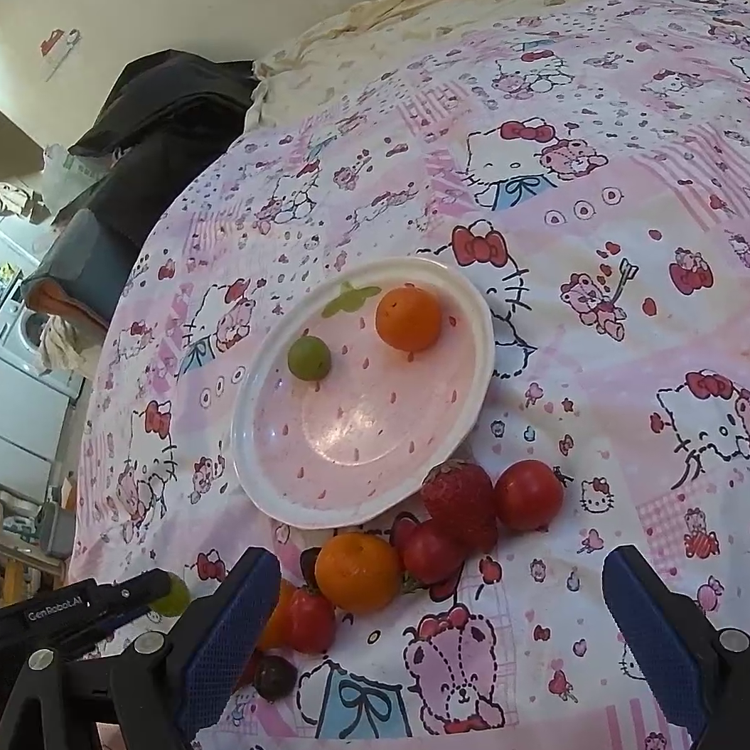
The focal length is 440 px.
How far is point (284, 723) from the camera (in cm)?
18.2
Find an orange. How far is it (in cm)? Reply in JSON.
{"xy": [357, 566], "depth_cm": 20.4}
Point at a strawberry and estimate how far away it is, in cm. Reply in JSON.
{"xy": [456, 493], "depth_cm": 19.4}
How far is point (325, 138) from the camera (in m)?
0.51
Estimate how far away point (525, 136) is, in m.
0.32
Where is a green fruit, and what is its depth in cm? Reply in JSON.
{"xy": [310, 361], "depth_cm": 30.2}
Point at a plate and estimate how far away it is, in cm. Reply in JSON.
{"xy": [334, 451], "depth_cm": 28.3}
